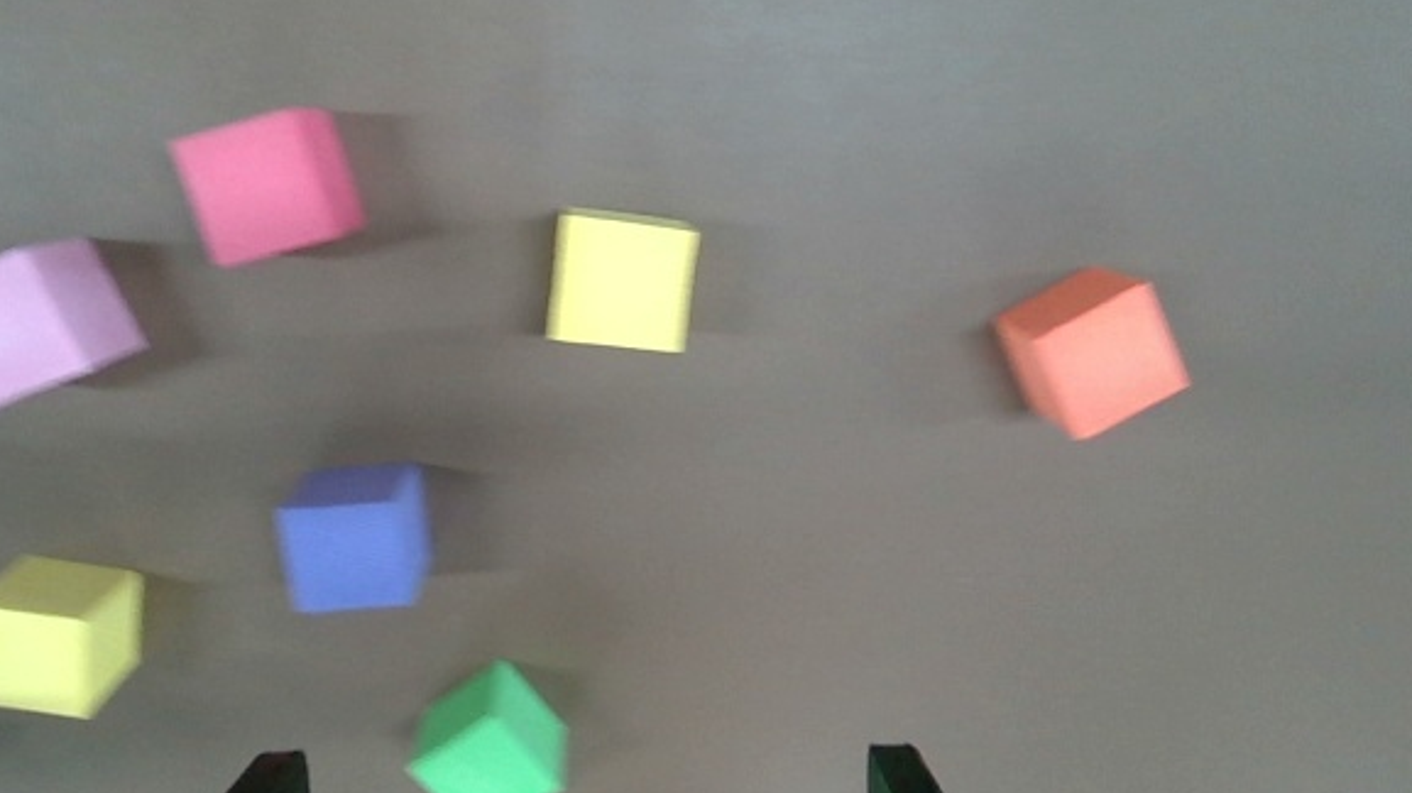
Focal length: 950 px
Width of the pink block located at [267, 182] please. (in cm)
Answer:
My estimate is 7.4 cm.
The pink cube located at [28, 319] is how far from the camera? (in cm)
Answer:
About 44.3 cm.
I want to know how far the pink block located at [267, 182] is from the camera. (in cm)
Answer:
Around 43.2 cm.
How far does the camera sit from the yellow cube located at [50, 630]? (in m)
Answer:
Close to 0.491 m.
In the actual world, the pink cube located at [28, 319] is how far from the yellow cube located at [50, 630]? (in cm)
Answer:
It's about 16.6 cm.
